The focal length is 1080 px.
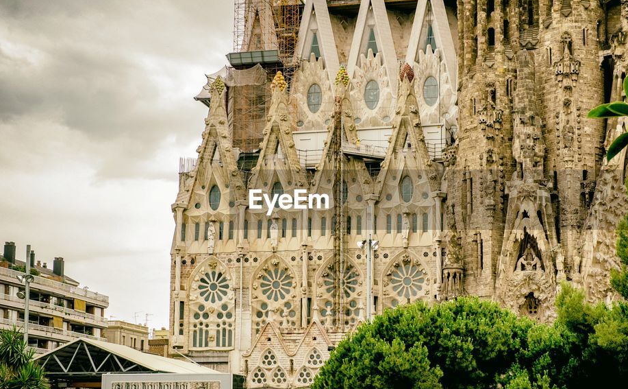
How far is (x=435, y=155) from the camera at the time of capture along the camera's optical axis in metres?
65.6

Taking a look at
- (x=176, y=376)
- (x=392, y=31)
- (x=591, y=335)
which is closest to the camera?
(x=591, y=335)

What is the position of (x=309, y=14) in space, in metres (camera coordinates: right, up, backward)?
(-0.31, 11.82, -71.38)

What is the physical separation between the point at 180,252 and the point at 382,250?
471 inches

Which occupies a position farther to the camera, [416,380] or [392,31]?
[392,31]

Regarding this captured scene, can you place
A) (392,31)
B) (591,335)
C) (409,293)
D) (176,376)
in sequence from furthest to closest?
(392,31) > (409,293) > (176,376) > (591,335)

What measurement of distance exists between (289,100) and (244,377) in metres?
22.5

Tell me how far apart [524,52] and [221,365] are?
949 inches

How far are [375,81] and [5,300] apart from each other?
26347 millimetres

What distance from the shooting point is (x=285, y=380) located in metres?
54.1

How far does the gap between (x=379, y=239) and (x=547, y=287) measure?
1409cm

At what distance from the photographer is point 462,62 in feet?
184

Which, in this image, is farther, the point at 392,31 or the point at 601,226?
the point at 392,31

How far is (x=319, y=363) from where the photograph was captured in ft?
178

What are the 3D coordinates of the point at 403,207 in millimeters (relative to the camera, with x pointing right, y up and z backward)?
(5113, -747, -61959)

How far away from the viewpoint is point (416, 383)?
34.5m

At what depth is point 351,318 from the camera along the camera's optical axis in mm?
61278

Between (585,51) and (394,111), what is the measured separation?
16.8m

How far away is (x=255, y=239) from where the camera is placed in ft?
209

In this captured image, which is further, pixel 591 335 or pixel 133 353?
pixel 133 353

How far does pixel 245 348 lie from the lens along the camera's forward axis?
6069 centimetres

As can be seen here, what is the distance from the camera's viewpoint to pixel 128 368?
4875 cm

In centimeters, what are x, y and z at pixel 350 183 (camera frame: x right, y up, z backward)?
(213, 64, -6331)
